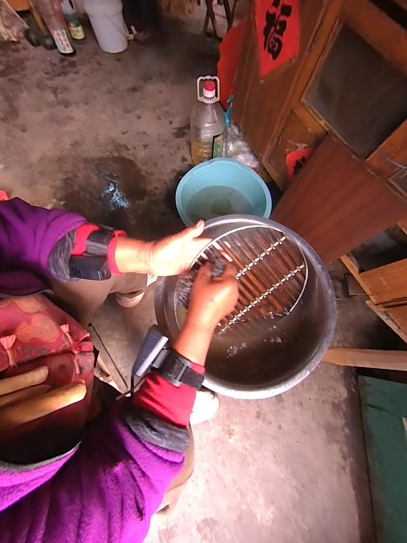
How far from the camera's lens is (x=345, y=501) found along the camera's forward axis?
2.075 ft

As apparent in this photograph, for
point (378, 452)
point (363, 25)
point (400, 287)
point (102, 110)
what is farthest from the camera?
point (102, 110)

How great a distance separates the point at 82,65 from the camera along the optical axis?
4.431 feet

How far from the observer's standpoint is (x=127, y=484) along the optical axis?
19.5 centimetres

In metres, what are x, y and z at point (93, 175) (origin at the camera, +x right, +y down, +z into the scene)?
(-0.570, -0.495, 1.027)

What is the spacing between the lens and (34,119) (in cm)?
119.5

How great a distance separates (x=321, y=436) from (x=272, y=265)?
707 mm

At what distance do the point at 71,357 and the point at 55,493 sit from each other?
0.424ft

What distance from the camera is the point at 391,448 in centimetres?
60.8

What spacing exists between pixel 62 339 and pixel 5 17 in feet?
8.046

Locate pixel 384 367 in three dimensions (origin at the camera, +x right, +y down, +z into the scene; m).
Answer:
(0.488, 0.258, 0.534)

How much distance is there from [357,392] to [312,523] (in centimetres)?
42.7

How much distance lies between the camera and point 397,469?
58.3 centimetres

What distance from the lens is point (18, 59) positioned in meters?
1.397

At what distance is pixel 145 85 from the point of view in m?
1.303

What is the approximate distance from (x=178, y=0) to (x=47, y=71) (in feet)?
4.418

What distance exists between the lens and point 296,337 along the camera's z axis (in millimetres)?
447

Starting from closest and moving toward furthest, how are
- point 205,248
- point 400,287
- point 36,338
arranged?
point 36,338
point 205,248
point 400,287

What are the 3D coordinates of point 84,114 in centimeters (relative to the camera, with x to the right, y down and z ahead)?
(-71.8, -94.9, 120.0)

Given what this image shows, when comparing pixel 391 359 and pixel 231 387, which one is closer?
pixel 231 387

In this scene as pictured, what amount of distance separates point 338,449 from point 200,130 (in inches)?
53.36

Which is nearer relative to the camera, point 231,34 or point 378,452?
point 378,452

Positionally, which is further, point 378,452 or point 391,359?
point 378,452
